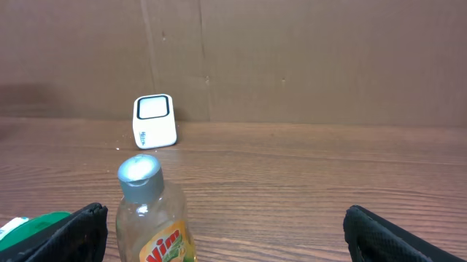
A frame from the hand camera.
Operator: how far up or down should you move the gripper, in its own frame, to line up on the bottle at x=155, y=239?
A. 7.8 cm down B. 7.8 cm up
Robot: A
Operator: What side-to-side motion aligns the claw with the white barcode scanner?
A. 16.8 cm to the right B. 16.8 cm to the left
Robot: B
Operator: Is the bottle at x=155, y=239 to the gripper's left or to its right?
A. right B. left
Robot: B
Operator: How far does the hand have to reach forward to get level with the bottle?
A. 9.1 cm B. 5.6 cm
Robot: B
